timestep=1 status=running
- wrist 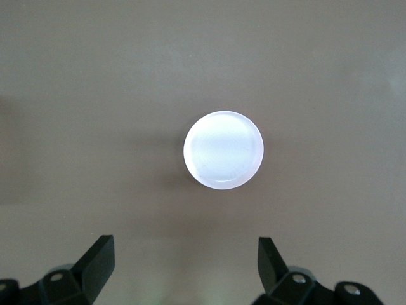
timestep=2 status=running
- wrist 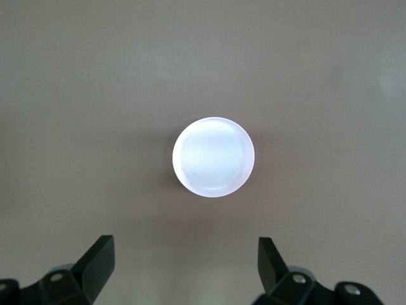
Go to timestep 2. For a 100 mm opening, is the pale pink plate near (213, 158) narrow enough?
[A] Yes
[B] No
B
